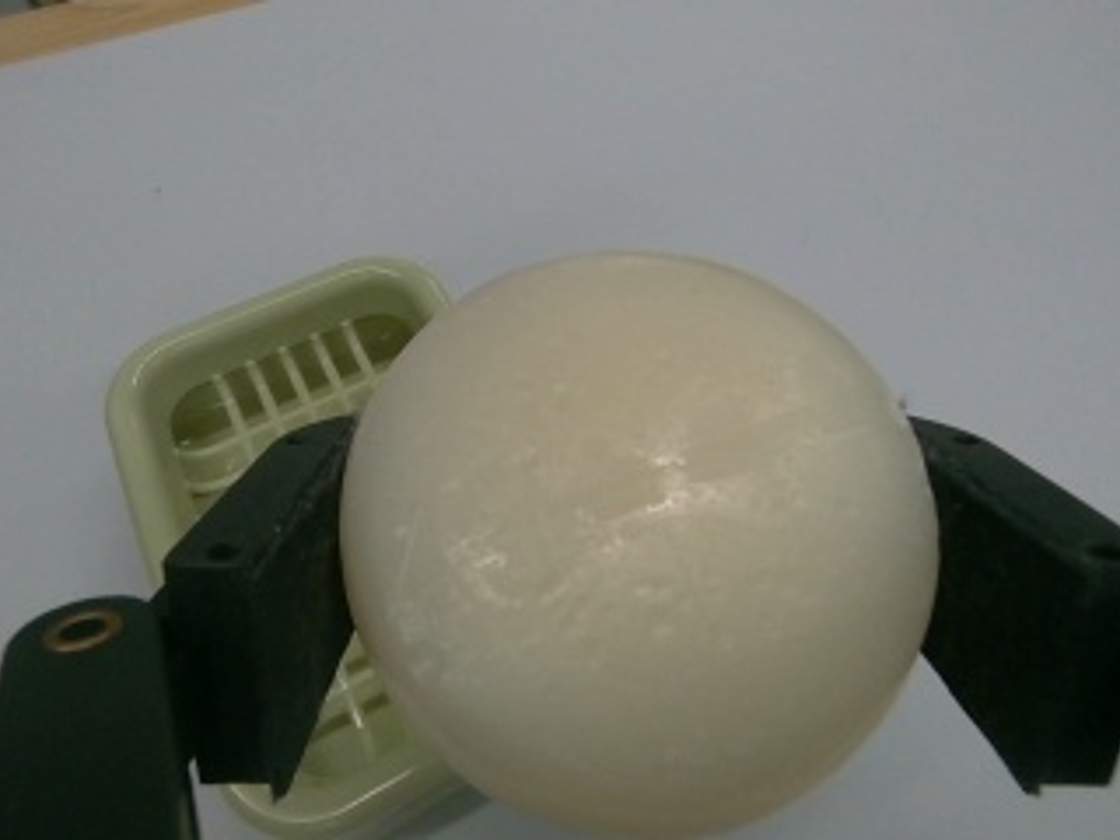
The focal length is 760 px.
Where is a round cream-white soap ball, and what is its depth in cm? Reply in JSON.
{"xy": [638, 509], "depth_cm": 7.1}
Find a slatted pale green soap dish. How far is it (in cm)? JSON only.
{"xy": [274, 365], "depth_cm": 19.5}
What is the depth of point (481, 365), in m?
0.08
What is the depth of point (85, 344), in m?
0.22
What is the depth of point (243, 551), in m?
0.07
